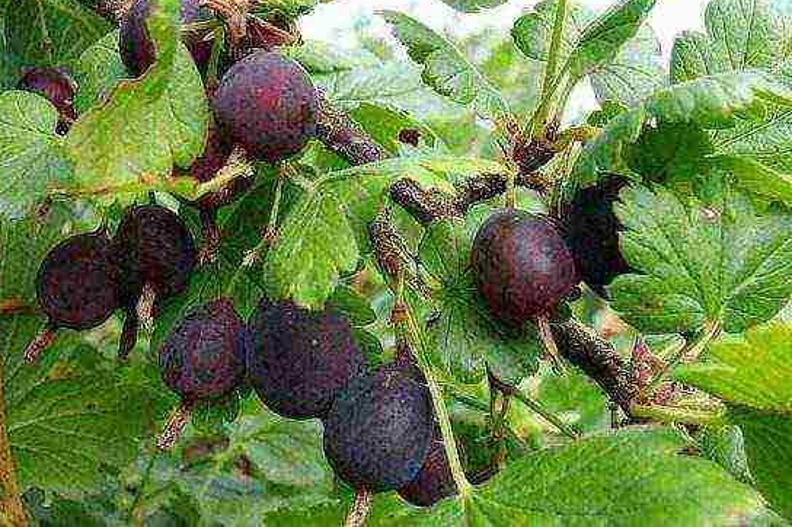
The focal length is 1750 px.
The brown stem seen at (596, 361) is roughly 0.5 centimetres across.
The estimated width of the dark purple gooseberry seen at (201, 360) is 1.2 centimetres.
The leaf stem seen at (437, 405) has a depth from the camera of 23.7 centimetres.
